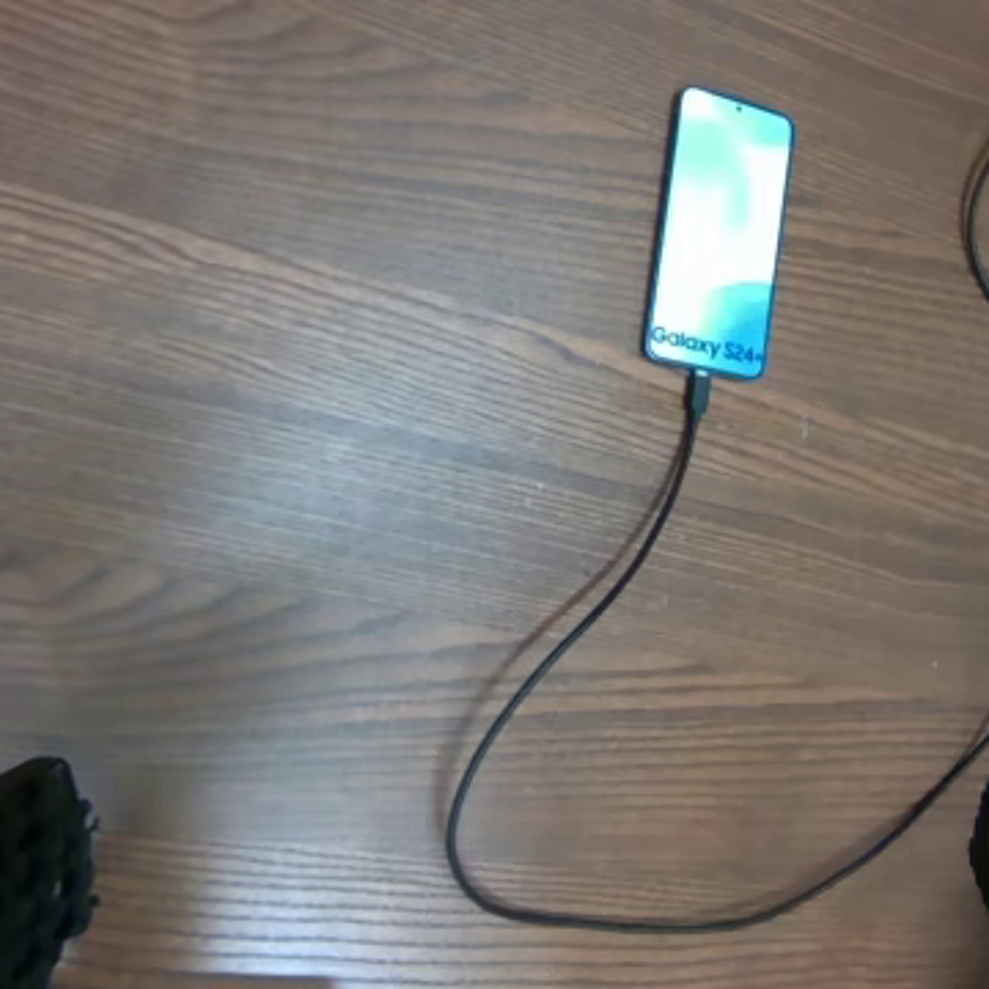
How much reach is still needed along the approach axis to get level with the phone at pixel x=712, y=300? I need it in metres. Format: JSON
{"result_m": 0.425}
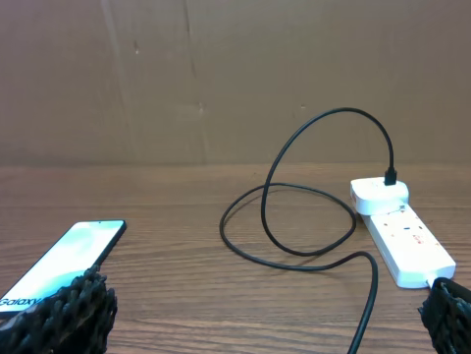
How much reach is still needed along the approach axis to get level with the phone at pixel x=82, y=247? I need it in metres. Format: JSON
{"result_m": 0.254}
